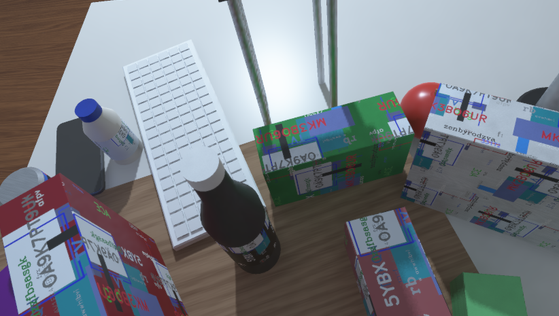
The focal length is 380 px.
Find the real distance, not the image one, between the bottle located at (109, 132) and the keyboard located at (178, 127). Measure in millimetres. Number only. 102
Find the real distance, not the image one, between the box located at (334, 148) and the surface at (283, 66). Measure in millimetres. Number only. 255
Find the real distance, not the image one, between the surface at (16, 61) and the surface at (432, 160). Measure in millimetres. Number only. 2239
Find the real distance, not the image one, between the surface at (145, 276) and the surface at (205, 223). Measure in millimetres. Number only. 105
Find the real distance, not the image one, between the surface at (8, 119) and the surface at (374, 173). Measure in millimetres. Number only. 1886
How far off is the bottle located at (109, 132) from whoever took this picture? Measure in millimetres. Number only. 509
